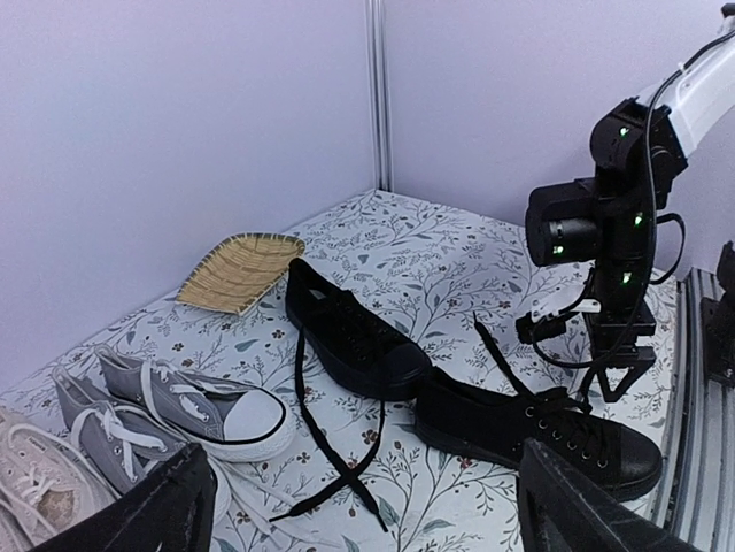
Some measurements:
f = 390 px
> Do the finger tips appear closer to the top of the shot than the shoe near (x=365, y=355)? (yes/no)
no
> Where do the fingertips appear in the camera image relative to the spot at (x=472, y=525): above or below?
above
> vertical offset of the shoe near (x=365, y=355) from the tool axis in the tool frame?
168 millimetres down
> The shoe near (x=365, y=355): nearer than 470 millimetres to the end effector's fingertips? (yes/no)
yes
